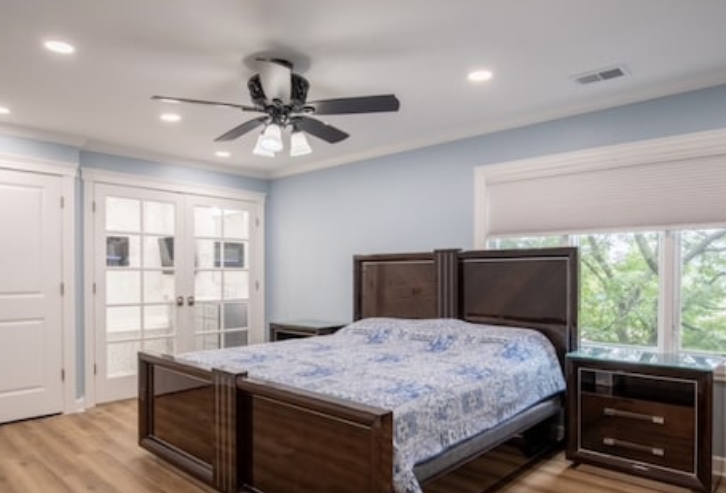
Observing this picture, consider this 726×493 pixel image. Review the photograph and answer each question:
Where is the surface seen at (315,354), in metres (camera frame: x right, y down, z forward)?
(-0.33, 0.73, 3.34)

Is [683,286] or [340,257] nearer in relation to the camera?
[683,286]

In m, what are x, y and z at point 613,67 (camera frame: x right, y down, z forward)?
(1.47, -1.05, 3.12)

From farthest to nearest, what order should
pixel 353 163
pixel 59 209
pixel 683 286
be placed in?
pixel 353 163 → pixel 59 209 → pixel 683 286

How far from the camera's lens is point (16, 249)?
4.07 metres

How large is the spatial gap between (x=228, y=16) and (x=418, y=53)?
105 centimetres

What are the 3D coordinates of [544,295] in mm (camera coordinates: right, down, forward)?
(1327, 370, 3755)

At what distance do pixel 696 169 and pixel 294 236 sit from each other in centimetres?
387

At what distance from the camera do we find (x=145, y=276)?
4917 millimetres

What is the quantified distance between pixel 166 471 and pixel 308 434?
1401 mm

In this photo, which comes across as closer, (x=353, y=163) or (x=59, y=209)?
(x=59, y=209)

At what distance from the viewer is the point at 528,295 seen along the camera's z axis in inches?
151

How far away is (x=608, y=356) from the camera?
10.7ft

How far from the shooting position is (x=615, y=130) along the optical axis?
3.66m

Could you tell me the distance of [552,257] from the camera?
374 centimetres

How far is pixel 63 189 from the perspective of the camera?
435 cm

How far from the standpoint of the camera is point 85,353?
4.47 meters

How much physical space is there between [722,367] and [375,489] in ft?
8.14

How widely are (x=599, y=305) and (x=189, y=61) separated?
3252 mm

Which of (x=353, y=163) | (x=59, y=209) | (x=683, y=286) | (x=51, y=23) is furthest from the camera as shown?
(x=353, y=163)

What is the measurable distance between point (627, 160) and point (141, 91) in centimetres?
333

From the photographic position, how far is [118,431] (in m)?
3.79

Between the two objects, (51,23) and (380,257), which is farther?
(380,257)
